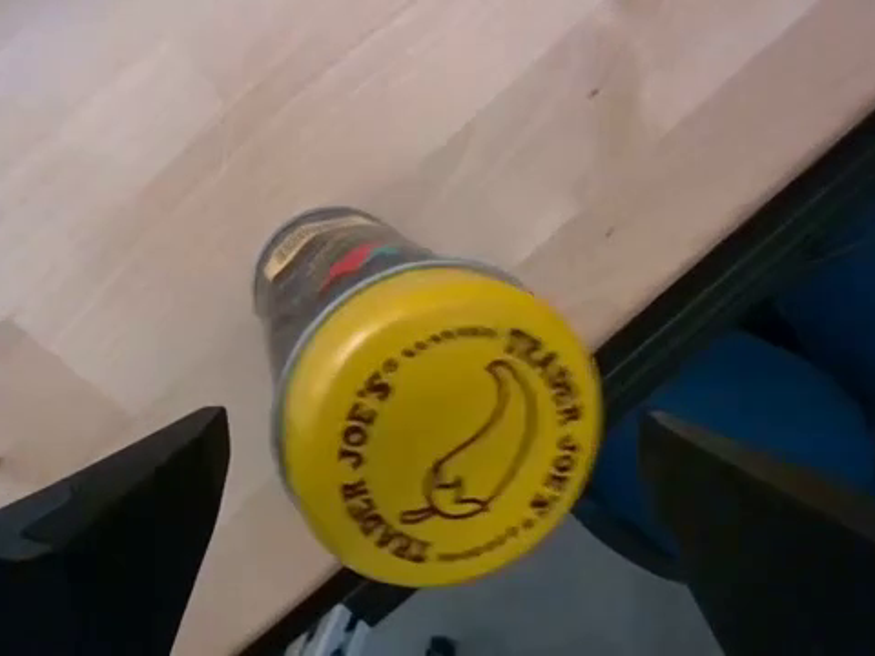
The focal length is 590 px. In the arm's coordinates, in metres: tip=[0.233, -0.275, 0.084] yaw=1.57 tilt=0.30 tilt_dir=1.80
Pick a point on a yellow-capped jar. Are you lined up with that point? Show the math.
Yellow-capped jar: pixel (438, 407)
Where the gripper would land: (419, 437)
Error right in the image ≈ -0.007 m (as if seen from straight overhead; perspective puts the point's pixel right of the landing spot)
Error up in the image ≈ 0.016 m
Image right, in the arm's axes = (cos(yaw), sin(yaw)) = (cos(1.57), sin(1.57)) = (0.001, 1.000)
Image up, in the arm's axes = (-sin(yaw), cos(yaw)) = (-1.000, 0.001)
Move = error right × image right + error up × image up = -0.007 × (0.001, 1.000) + 0.016 × (-1.000, 0.001) = (-0.016, -0.007) m
Goal = tip + move = (0.233, -0.275) + (-0.016, -0.007) = (0.217, -0.282) m
Distance to move = √((-0.016)² + (-0.007)²) = 0.017 m
Lined up (within 0.02 m)? 0.017 < 0.02, so yes
